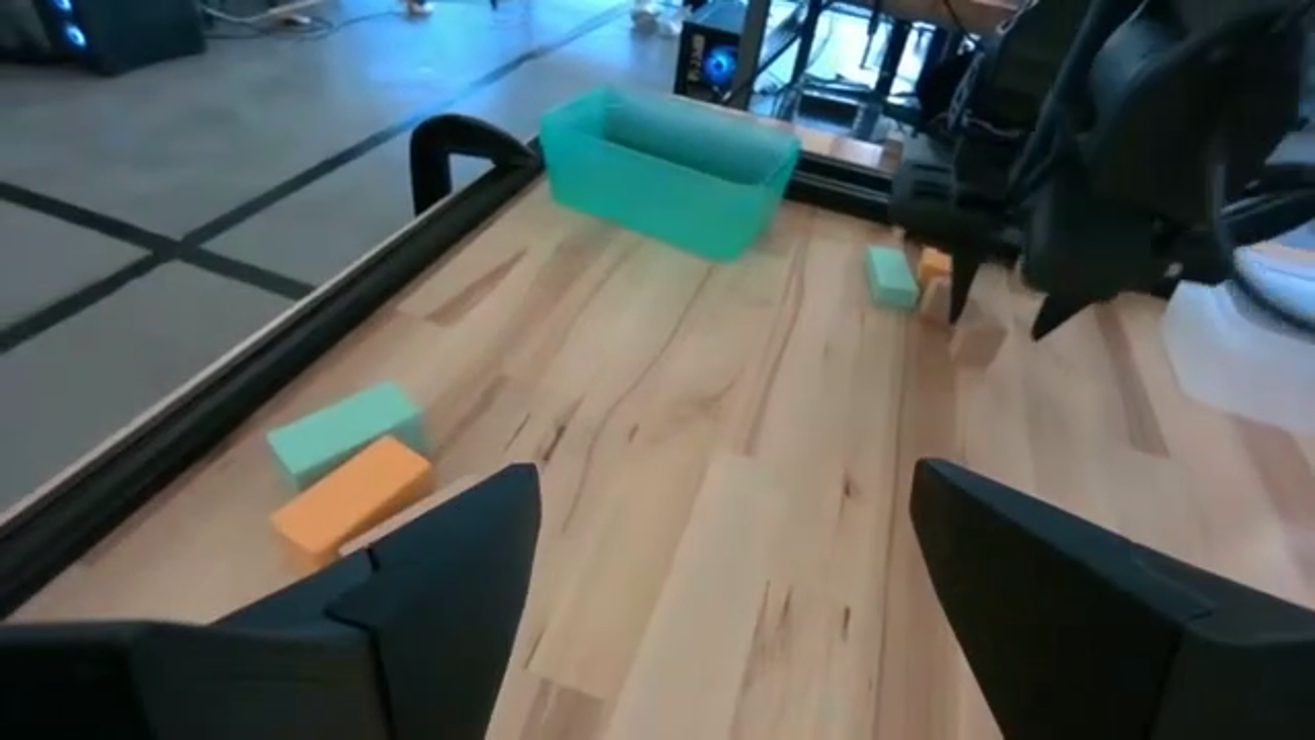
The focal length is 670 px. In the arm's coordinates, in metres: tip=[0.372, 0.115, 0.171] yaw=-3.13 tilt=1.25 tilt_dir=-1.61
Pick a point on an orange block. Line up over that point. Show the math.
Orange block: at (377, 484)
Where the gripper would land: below the image
Offset right in the image ≈ -0.115 m
Offset up in the image ≈ 0.119 m
Image right, in the arm's axes = (cos(yaw), sin(yaw)) = (cos(-3.13), sin(-3.13)) = (-1.000, -0.012)
Image up, in the arm's axes = (-sin(yaw), cos(yaw)) = (0.012, -1.000)
Move = offset right × image right + offset up × image up = -0.115 × (-1.000, -0.012) + 0.119 × (0.012, -1.000) = (0.116, -0.118) m
New position = tip + move = (0.372, 0.115) + (0.116, -0.118) = (0.488, -0.003) m
Distance to move = √(0.116² + (-0.118)²) = 0.165 m
Lined up before moving (within 0.02 m)? 0.165 ≥ 0.02, so no
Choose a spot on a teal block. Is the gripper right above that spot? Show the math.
Teal block: at (372, 414)
Where the gripper would land: below the image
Offset right in the image ≈ -0.129 m
Offset up in the image ≈ 0.160 m
Image right, in the arm's axes = (cos(yaw), sin(yaw)) = (cos(-3.13), sin(-3.13)) = (-1.000, -0.012)
Image up, in the arm's axes = (-sin(yaw), cos(yaw)) = (0.012, -1.000)
Move = offset right × image right + offset up × image up = -0.129 × (-1.000, -0.012) + 0.160 × (0.012, -1.000) = (0.131, -0.158) m
New position = tip + move = (0.372, 0.115) + (0.131, -0.158) = (0.503, -0.043) m
Distance to move = √(0.131² + (-0.158)²) = 0.205 m
Lined up (within 0.02 m)? 0.205 ≥ 0.02, so no
